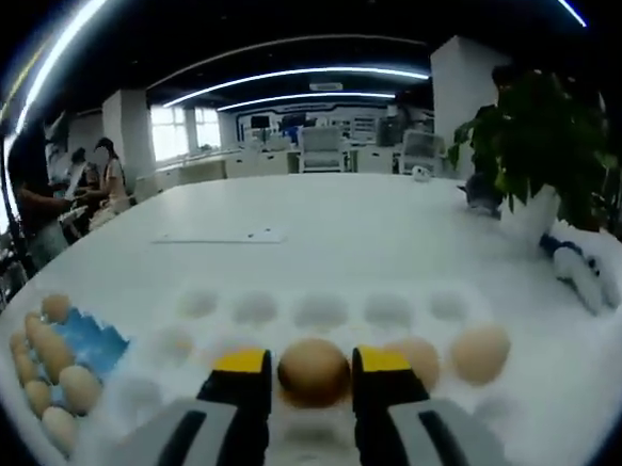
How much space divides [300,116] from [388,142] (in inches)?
115.42

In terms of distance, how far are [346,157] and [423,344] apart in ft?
8.00

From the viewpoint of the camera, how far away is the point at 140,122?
9.728ft

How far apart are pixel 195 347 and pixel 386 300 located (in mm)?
164

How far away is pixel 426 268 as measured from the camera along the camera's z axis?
249 mm

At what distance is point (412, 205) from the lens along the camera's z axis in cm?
47.6

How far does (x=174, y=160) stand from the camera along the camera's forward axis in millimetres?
4730

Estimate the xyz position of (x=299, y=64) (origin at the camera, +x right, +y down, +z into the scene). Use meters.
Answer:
(-0.249, -3.558, 3.726)

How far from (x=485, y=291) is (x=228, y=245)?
0.36 meters

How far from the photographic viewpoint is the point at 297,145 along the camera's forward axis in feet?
8.09

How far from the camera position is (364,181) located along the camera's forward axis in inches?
27.77

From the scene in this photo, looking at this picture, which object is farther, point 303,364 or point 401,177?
point 401,177

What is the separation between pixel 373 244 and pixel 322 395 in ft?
0.82

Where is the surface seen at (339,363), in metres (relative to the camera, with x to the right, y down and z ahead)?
(0.014, 0.064, 0.096)

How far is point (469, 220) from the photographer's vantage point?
387 millimetres

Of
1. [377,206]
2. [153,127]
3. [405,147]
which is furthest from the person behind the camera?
[153,127]

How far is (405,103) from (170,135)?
626.6cm

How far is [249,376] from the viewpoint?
70mm

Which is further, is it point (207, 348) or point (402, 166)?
point (402, 166)

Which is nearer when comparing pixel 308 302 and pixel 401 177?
pixel 308 302

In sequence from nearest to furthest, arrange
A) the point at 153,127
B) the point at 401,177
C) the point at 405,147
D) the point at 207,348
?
the point at 207,348 → the point at 401,177 → the point at 405,147 → the point at 153,127

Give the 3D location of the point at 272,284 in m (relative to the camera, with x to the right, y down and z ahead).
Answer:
(-0.043, 0.056, 0.241)

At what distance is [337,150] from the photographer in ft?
7.46
